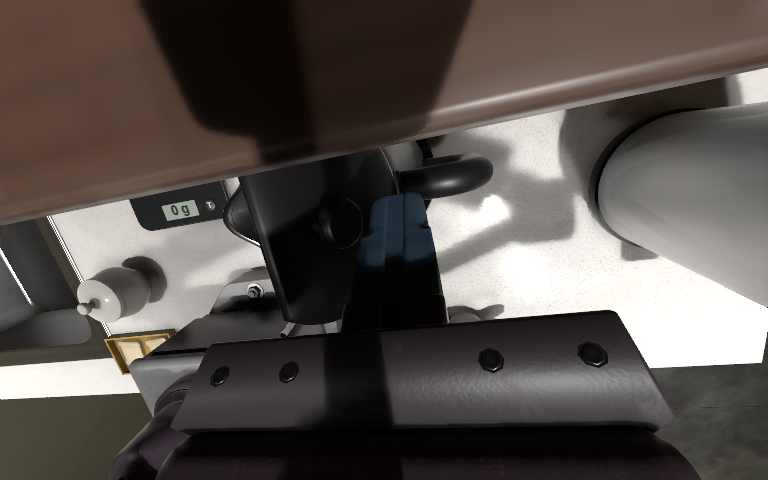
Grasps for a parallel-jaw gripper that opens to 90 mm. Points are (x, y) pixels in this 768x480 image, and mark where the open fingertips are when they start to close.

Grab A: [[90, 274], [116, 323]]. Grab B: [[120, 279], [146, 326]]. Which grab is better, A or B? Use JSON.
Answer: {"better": "A", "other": "finger_hits_object"}

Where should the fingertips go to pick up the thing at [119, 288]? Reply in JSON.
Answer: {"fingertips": [[86, 275], [121, 322]]}

